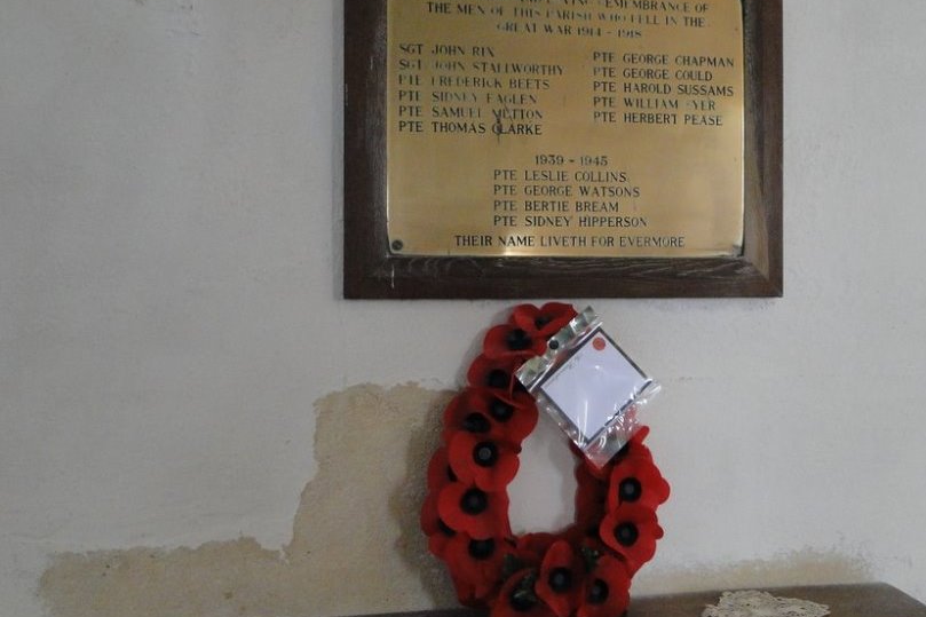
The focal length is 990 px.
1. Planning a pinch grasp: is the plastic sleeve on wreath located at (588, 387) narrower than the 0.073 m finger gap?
No
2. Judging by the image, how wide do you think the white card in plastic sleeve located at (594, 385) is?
Approximately 0.09 m
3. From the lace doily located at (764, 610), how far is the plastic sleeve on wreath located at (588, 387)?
Approximately 0.35 m
